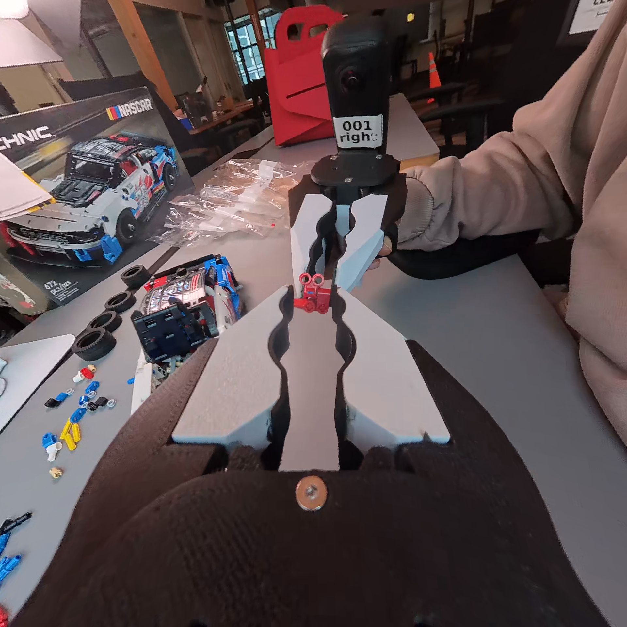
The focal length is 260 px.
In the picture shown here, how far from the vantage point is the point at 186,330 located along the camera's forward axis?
24.7 centimetres

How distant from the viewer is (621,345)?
17.5 cm

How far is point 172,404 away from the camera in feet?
0.234

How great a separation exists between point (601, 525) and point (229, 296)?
356mm

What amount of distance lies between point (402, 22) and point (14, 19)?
225.24 inches

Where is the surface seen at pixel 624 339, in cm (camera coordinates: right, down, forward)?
(20.5, 1.7, 17.3)

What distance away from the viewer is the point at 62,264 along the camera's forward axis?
46.8cm

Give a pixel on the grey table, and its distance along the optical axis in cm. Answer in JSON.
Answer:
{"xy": [458, 339], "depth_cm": 25.3}

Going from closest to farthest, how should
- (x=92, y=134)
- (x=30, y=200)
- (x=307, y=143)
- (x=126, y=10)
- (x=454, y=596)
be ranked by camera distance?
(x=454, y=596) < (x=30, y=200) < (x=92, y=134) < (x=307, y=143) < (x=126, y=10)

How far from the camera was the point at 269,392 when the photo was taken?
7.5 centimetres

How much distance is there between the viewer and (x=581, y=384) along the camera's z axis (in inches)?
7.91

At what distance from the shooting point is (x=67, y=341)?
15.35 inches

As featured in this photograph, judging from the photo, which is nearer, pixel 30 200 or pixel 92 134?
pixel 30 200

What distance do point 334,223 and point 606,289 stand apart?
0.198 meters

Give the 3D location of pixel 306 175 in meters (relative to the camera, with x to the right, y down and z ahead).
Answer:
(-0.006, -0.122, 0.234)

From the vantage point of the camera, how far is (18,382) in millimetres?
342

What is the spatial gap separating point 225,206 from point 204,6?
7229mm
